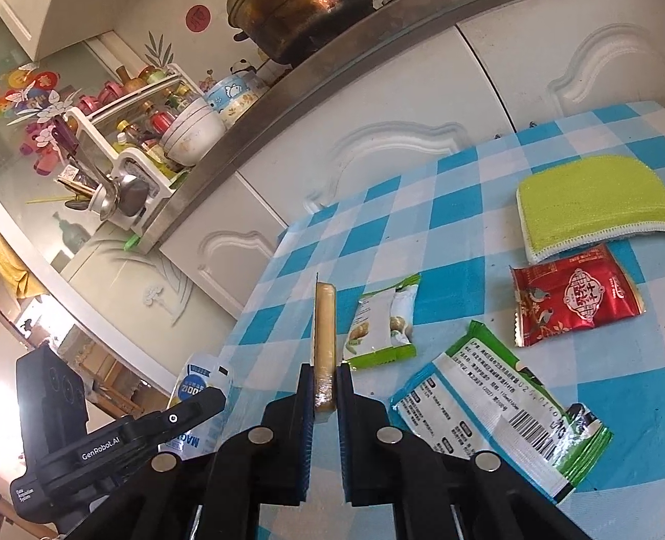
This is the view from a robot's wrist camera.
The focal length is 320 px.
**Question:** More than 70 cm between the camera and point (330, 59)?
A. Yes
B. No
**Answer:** B

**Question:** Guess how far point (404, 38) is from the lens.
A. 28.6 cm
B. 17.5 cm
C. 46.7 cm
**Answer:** A

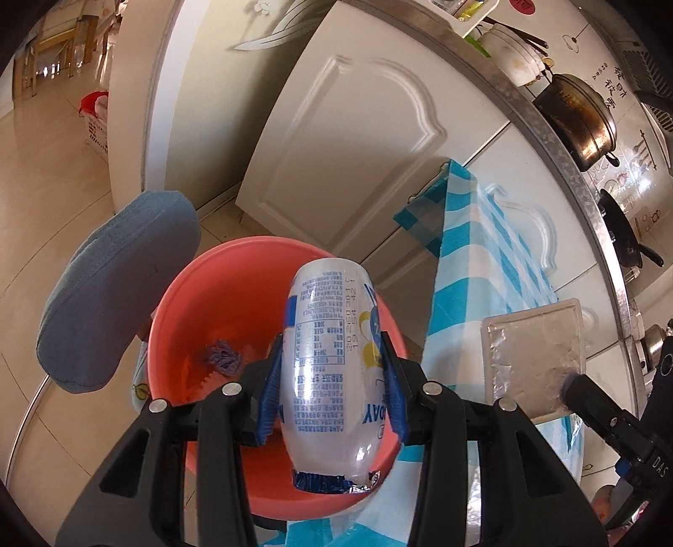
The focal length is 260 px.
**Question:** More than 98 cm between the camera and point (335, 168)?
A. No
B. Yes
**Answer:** A

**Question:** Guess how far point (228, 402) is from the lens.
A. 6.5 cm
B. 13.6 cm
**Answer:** A

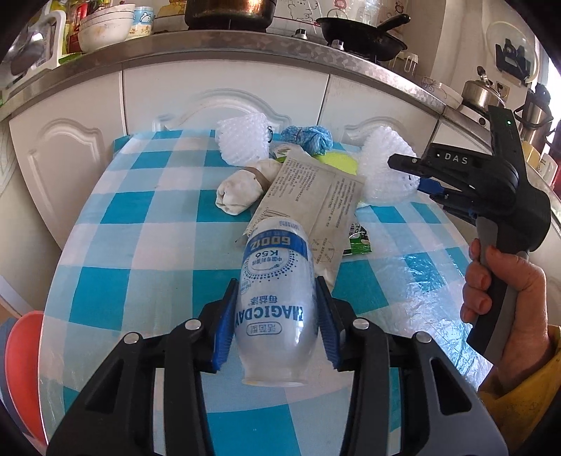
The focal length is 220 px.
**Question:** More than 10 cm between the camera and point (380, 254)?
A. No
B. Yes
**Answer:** B

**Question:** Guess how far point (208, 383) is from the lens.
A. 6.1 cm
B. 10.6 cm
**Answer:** B

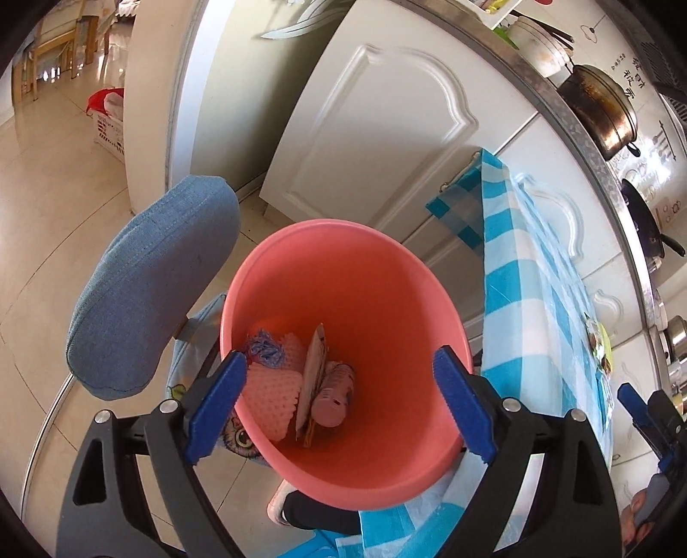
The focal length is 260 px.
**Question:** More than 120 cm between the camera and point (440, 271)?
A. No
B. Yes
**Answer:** A

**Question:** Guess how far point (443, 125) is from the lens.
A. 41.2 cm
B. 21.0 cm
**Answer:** A

